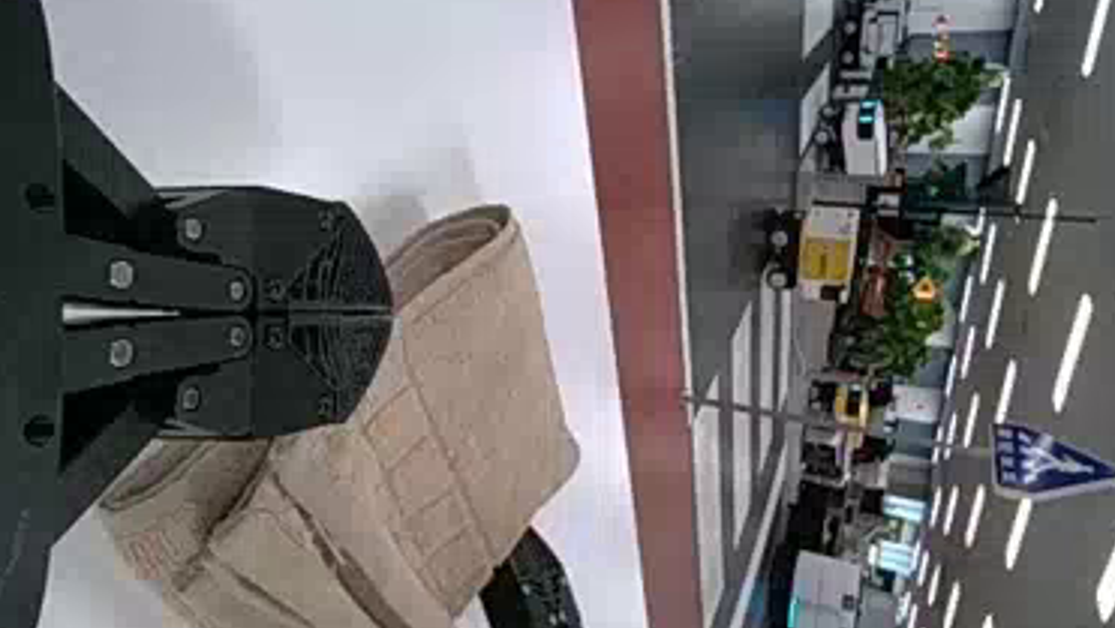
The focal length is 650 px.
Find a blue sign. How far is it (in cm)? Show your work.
Pixel: (1038, 461)
Edges: (993, 461), (1104, 461)
Size in the image = 1104 - 993 = 111 px
True size ≈ 47.0 cm
Distance = focal length · true size / size in the image = 650 · 47.0 / 111 = 275.2 cm
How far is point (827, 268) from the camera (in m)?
5.22
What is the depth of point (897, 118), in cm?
808.0
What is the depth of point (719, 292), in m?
4.34
